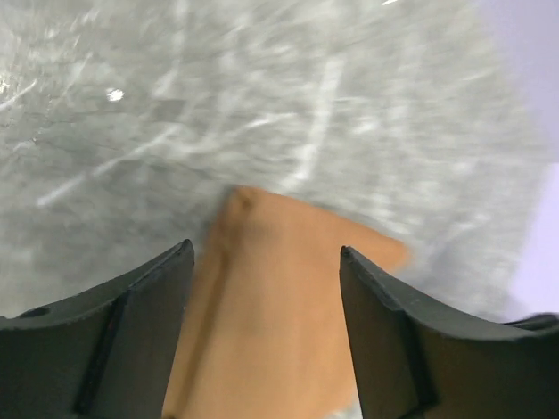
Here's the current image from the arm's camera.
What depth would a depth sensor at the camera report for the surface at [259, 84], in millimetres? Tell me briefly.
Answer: Approximately 239 mm.
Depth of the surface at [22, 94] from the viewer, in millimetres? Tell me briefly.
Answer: I'd say 160 mm.
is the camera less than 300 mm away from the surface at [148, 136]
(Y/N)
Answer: Y
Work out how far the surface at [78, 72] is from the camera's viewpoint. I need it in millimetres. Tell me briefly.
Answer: Estimated at 172 mm.
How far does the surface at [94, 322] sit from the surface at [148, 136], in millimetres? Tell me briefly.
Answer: Close to 148 mm.
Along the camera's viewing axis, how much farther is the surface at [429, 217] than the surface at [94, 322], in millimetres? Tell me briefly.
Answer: Roughly 359 mm farther from the camera.
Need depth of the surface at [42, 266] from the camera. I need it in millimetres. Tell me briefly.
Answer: It's roughly 178 mm from the lens.
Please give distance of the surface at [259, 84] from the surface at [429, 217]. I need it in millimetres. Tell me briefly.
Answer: It comes to 292 mm.
